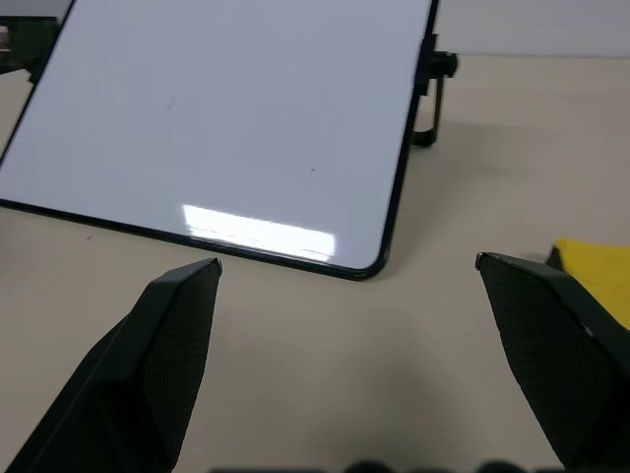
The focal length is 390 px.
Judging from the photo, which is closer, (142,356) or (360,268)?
(142,356)

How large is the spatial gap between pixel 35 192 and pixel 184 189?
11.3 centimetres

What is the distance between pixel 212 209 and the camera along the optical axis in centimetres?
22.4

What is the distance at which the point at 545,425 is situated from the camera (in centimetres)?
7.5

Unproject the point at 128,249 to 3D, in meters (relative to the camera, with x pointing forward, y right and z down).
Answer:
(0.234, -0.110, 0.008)

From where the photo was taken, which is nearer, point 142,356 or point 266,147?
point 142,356

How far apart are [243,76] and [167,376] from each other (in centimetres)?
21.6

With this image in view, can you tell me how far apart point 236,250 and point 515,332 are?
0.155 metres

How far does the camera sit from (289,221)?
0.210 meters

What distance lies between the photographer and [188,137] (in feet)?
0.791

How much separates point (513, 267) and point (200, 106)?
0.215 m

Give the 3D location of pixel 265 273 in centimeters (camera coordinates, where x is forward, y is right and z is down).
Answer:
(21.0, -2.4, 2.0)

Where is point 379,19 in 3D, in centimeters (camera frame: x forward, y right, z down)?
(23.4, 4.2, -13.2)

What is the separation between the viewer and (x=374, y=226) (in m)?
0.198

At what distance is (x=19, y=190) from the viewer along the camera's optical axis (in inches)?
10.35

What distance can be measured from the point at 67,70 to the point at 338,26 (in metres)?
0.203

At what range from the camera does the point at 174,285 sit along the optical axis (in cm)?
7.6

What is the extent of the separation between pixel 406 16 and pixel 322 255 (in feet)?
0.503

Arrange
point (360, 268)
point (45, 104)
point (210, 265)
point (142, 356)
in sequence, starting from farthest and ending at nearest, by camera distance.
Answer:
point (45, 104) → point (360, 268) → point (210, 265) → point (142, 356)

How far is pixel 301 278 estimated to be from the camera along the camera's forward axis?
0.686 feet

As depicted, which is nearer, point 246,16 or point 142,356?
point 142,356

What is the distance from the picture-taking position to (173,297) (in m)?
0.073

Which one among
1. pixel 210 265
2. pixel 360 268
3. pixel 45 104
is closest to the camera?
pixel 210 265
